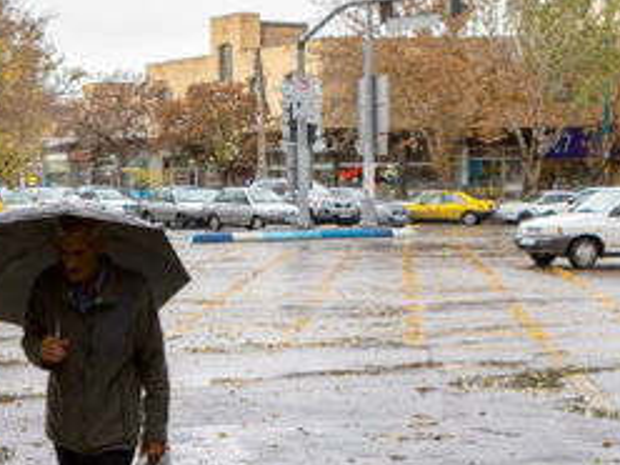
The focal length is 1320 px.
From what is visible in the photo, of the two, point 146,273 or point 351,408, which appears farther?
point 351,408

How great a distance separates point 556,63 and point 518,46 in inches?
65.3

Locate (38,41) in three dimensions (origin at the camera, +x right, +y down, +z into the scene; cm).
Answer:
(-1000, -703, 4882)

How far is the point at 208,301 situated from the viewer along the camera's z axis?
1981cm

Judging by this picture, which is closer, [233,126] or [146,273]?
[146,273]

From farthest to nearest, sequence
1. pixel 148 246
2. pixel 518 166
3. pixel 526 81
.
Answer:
pixel 518 166
pixel 526 81
pixel 148 246

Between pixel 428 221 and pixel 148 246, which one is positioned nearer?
pixel 148 246

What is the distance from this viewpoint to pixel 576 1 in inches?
1995

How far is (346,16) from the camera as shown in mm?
57488

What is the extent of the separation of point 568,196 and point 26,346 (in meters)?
44.9

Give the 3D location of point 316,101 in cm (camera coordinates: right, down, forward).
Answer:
(18, -404, 4103)

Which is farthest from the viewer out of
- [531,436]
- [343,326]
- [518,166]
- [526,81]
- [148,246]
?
[518,166]

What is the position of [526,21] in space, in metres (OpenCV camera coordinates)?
(8.47, -8.25, 52.55)

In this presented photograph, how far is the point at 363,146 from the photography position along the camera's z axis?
40.6m

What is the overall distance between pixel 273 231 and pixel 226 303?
71.8 ft

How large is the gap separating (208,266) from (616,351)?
15085mm

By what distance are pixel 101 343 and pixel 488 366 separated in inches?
324

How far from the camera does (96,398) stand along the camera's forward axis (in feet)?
16.7

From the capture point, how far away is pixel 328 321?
55.6 feet

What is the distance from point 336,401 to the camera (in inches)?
430

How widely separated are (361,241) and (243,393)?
2755 cm

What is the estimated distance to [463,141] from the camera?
6867cm

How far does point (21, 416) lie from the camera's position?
10269mm
